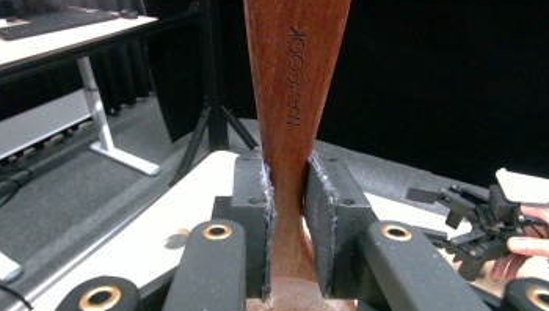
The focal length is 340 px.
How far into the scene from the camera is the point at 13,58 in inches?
38.19

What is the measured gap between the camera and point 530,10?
1166mm

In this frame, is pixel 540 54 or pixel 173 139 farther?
pixel 173 139

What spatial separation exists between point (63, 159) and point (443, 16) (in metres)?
2.051

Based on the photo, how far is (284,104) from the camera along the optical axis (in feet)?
0.275

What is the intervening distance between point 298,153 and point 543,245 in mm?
436

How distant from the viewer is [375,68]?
1.500m

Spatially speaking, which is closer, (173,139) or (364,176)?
(364,176)

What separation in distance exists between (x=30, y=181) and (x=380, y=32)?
6.218 feet

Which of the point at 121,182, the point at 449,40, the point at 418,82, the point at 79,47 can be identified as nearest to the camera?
the point at 79,47

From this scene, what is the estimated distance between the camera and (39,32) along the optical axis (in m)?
1.205

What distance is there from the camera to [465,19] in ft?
4.136

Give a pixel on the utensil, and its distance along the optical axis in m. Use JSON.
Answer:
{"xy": [298, 63], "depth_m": 0.078}

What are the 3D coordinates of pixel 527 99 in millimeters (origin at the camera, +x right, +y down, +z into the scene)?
(930, -205, 1298)

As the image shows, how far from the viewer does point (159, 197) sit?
168.9cm

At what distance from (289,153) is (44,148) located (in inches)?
94.79

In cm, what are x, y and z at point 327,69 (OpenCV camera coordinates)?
(1.2, -2.0, 8.0)

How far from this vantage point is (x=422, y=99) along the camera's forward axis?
4.824ft
